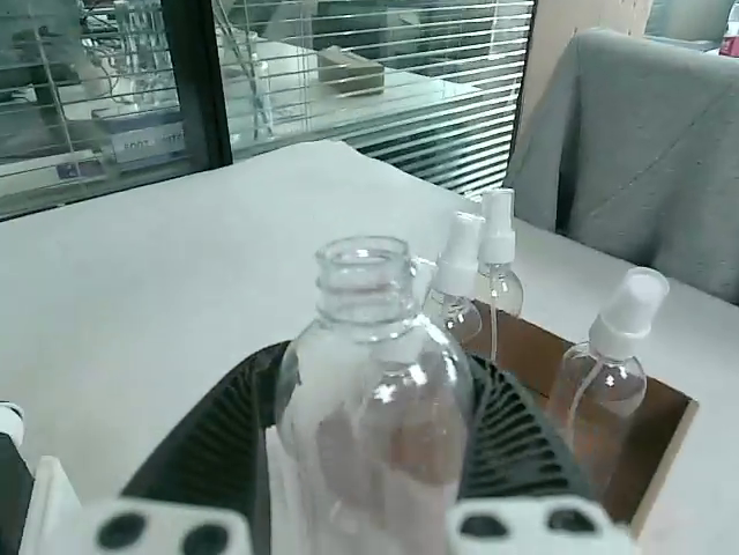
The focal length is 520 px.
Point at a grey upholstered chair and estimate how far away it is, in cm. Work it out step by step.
Pixel: (647, 152)
Edges: (615, 256), (696, 51)
Apparent span = √((696 - 615)² + (256 - 51)²) = 220 px
Actual span ≈ 23.0 cm
Distance from the camera = focal length × actual span / apparent span = 520 × 23.0 / 220 = 54.4 cm
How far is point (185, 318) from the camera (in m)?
0.472
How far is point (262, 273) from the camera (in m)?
0.540
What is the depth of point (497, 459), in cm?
9.0
